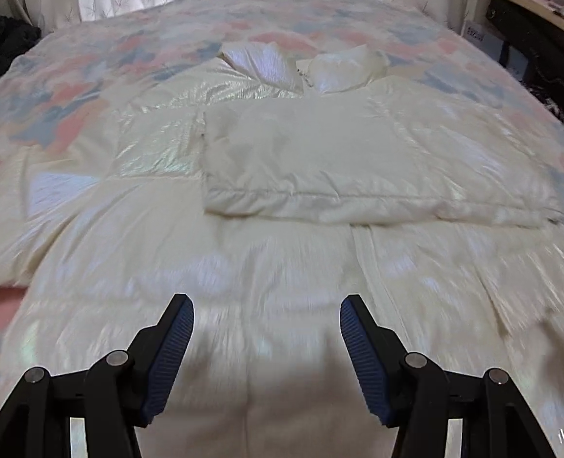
Prompt: From the quilt near (80, 66), how far is the large cream padded jacket near (265, 197) in inches?
Response: 23.8

Prompt: What distance separates point (383, 372) from the camera in inches?
Response: 2.9

Prompt: Range to the quilt near (80, 66) in inches?
Response: 18.7

